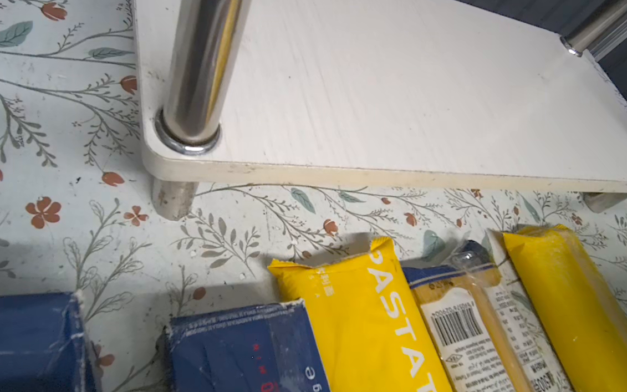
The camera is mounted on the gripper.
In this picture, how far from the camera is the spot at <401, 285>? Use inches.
9.2in
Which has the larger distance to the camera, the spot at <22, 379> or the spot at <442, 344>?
the spot at <442, 344>
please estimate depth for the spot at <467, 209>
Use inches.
13.6in
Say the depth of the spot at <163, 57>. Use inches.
7.4in
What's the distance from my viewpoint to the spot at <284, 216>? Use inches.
10.0in
